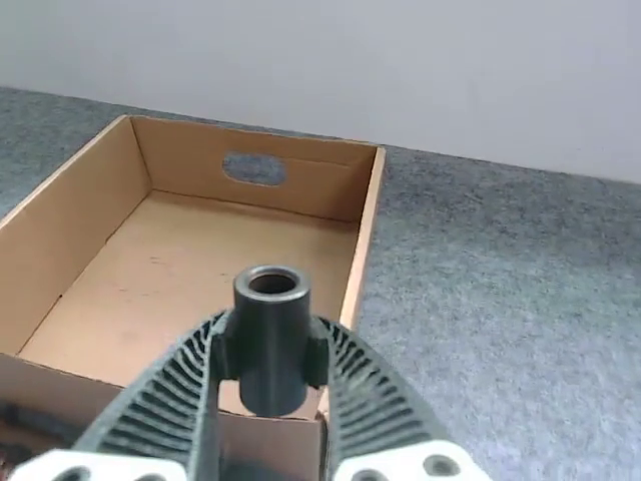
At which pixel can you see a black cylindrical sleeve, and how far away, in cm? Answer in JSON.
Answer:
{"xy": [271, 302], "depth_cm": 10.4}

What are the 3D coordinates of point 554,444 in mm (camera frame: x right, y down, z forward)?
(117, 103, 221)

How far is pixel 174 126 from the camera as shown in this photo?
0.328m

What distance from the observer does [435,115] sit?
38.8 centimetres

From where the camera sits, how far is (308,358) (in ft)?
0.374

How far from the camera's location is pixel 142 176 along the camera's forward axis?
348 mm

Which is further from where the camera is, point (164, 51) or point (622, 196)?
point (164, 51)

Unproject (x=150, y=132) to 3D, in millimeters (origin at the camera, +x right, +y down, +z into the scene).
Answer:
(-120, -74, 336)

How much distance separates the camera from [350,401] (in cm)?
9.1

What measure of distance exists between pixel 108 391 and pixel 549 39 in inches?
13.78

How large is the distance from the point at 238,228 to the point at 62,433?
16.4 cm

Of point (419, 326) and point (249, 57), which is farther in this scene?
point (249, 57)

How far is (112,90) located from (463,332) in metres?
0.416

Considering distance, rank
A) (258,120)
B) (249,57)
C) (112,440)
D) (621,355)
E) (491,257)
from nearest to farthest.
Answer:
(112,440) < (621,355) < (491,257) < (249,57) < (258,120)

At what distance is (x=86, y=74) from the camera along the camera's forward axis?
0.470 m

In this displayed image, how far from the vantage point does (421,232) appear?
1.087 feet

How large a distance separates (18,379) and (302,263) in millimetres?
168

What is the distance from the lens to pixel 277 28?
1.237 feet
